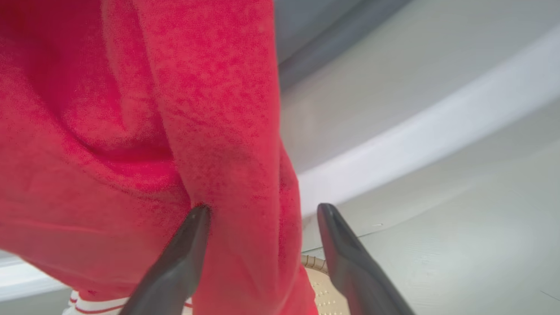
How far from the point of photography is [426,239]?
0.412 m

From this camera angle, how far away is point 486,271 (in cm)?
40.6

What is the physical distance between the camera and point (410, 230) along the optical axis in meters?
0.415

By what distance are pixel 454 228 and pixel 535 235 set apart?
155mm

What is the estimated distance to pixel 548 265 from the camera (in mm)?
432

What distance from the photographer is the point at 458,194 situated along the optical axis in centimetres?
46.5

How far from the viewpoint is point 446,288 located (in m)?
0.380

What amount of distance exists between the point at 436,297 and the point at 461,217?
14.3cm

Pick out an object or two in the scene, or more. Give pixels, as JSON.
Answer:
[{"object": "hanging red garment", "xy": [67, 135]}]

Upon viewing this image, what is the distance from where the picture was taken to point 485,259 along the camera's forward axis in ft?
1.364

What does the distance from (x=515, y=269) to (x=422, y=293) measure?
0.174m

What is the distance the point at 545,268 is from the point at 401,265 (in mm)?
254

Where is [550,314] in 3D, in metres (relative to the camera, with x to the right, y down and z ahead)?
(0.400, 0.231, 0.391)

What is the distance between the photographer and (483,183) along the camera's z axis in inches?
19.04

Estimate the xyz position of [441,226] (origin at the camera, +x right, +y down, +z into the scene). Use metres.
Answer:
(0.249, 0.108, 0.429)
